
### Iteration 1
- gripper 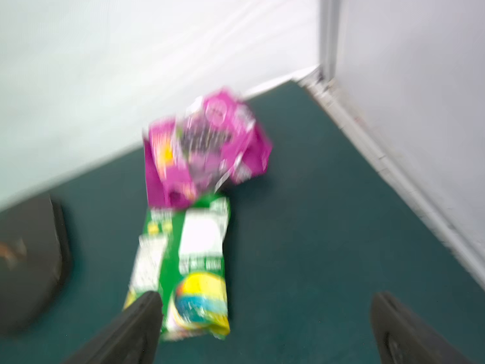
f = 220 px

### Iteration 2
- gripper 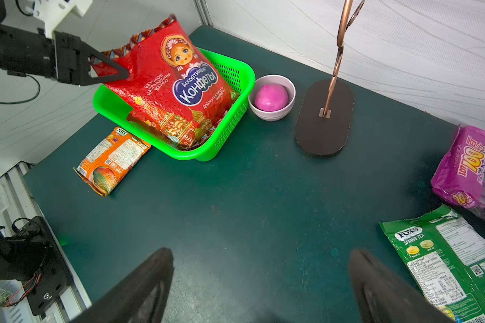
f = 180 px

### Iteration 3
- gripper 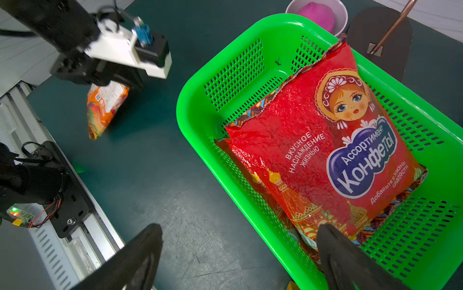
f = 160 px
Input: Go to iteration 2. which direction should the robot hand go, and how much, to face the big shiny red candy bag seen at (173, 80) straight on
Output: Translate 18.5 cm to the left and 4.5 cm up.
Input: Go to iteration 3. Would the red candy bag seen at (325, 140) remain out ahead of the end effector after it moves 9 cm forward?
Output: Yes
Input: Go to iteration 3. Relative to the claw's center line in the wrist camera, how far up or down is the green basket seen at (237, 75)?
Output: Moving 5.5 cm up aligns it.
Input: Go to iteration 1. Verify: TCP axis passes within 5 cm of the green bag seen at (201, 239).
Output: No
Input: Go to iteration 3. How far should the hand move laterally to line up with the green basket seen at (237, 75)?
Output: About 0.1 cm to the right.
